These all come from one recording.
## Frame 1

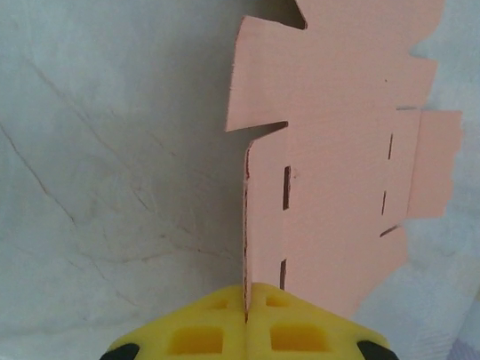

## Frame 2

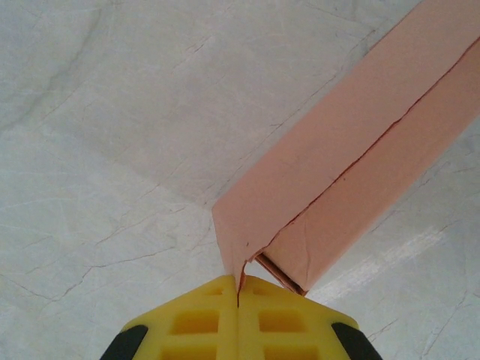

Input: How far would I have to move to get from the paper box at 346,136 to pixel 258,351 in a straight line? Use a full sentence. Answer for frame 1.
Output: The 3D distance between the paper box at 346,136 and pixel 258,351 comes to 160 millimeters.
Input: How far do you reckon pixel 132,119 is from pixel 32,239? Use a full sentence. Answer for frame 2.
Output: Measured in 3D, the distance from pixel 132,119 to pixel 32,239 is 110 millimeters.
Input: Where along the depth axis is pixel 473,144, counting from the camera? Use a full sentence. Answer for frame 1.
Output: Along the camera's viewing axis, pixel 473,144 is 408 millimeters out.
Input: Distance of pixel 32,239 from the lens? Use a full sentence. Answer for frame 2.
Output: Seen from the camera, pixel 32,239 lies at a depth of 207 millimeters.
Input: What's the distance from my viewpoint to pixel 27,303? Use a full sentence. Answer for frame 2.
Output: The distance between the lens and pixel 27,303 is 206 millimeters.
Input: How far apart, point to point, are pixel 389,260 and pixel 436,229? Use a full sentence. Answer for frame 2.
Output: The straight-line distance between pixel 389,260 and pixel 436,229 is 40 millimeters.
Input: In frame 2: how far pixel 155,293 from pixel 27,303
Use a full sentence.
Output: Pixel 155,293 and pixel 27,303 sit about 91 millimeters from each other.
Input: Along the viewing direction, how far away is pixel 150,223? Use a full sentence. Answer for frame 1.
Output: The distance between the lens and pixel 150,223 is 145 millimeters.
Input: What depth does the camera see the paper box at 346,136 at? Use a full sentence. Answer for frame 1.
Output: The distance from the camera to the paper box at 346,136 is 199 millimeters.
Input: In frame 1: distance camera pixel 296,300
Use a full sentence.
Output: The scene depth at pixel 296,300 is 81 millimeters.
